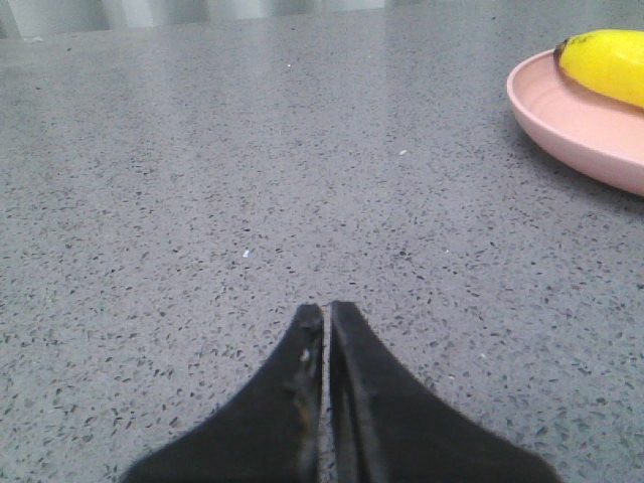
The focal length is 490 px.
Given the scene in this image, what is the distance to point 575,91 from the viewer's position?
324 mm

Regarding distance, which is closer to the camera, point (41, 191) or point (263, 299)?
point (263, 299)

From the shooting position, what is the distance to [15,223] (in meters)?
0.261

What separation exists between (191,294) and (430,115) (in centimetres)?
21.0

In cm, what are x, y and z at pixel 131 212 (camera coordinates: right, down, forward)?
(-10.0, -0.5, 26.1)

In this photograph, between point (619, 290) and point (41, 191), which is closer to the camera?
point (619, 290)

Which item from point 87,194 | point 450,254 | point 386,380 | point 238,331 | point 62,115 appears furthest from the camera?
point 62,115

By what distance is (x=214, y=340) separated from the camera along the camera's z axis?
182mm

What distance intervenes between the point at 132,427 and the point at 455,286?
4.92 inches

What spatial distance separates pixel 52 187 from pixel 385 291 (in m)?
0.210

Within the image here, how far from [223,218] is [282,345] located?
0.546ft

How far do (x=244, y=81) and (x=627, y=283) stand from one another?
13.16 inches

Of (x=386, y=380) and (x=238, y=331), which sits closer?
(x=386, y=380)

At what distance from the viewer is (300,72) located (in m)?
0.436

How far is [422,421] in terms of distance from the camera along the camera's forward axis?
0.065 meters

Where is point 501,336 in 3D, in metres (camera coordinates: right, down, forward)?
(0.062, 0.040, 0.174)

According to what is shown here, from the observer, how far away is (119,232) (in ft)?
0.808

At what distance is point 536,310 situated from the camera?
183 millimetres

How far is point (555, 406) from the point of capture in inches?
5.95

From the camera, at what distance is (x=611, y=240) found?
0.213 metres

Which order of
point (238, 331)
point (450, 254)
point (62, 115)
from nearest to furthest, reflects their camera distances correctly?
point (238, 331) < point (450, 254) < point (62, 115)

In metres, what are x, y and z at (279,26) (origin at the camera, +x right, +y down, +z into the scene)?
(-0.051, -0.229, 0.586)

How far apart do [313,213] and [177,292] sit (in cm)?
7.6
